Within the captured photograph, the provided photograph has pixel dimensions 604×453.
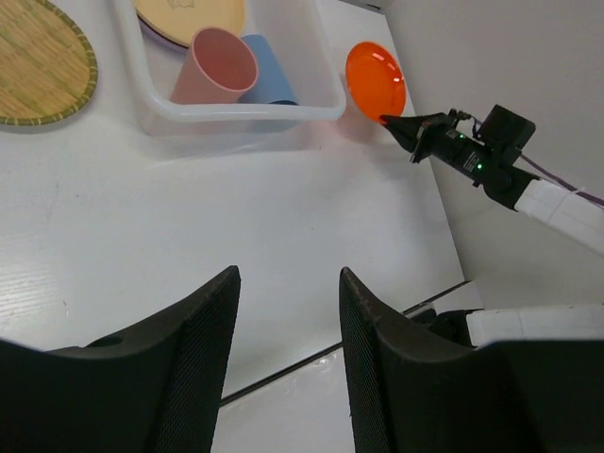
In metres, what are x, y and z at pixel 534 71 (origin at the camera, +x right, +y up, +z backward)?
(0.462, 0.316, -0.729)

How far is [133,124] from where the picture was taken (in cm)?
49.2

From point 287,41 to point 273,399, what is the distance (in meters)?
0.559

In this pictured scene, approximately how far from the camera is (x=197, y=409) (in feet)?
0.306

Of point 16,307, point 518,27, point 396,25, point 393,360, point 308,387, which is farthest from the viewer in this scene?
point 396,25

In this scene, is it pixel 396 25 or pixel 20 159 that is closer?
pixel 20 159

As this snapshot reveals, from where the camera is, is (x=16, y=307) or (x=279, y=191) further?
(x=279, y=191)

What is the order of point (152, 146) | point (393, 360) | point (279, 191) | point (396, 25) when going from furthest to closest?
point (396, 25), point (279, 191), point (152, 146), point (393, 360)

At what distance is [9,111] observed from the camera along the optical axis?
1.306 ft

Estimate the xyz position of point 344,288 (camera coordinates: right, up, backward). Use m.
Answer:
(0.014, -0.020, -0.125)

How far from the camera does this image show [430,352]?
67 mm

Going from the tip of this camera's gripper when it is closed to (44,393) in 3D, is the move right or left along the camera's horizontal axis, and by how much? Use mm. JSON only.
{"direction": "left", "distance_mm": 25}

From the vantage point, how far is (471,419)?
1.56 inches

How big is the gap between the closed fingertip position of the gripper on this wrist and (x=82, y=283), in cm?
36.5

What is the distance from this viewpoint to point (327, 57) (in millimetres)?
567

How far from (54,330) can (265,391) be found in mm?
273

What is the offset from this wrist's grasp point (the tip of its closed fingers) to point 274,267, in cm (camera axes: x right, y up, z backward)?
(-3.7, -4.1, -42.5)

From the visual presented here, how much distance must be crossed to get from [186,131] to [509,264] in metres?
0.730

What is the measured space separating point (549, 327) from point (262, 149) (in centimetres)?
49.4

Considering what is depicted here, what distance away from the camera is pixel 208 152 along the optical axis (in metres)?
0.550

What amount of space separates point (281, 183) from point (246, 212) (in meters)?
0.089

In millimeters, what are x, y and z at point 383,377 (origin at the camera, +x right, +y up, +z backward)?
(14, -26, -65)

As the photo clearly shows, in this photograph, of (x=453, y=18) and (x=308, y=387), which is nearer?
(x=308, y=387)

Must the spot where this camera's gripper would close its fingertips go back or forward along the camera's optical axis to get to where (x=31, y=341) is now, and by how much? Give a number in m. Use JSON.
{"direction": "forward", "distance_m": 0.230}

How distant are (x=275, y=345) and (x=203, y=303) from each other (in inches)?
18.47

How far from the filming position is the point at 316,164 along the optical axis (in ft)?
2.220

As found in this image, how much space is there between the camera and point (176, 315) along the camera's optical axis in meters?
0.094
